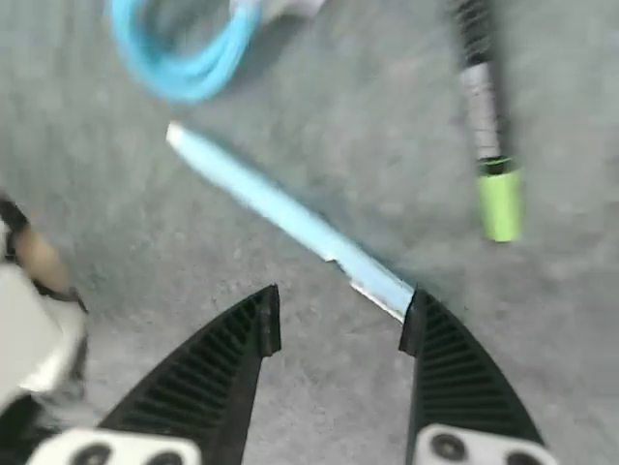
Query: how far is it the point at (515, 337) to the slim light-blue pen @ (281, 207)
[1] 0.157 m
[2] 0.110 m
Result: [2]
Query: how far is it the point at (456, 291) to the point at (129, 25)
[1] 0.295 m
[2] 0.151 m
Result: [2]
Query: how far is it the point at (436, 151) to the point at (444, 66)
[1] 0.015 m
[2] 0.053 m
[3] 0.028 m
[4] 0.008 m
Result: [3]
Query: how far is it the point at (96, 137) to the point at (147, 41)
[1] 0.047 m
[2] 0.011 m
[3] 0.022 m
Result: [1]
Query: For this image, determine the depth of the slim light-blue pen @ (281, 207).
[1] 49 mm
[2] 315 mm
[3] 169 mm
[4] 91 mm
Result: [3]
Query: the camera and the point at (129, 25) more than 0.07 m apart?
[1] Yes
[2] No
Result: [1]
